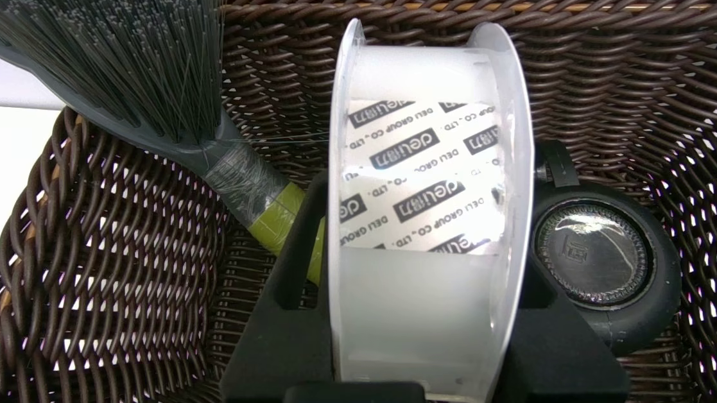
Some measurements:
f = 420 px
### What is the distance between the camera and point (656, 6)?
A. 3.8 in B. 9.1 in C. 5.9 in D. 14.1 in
C

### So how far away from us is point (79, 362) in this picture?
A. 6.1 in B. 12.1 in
A

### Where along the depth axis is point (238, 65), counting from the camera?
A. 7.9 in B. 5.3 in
A

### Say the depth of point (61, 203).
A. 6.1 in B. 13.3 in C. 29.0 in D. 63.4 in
A

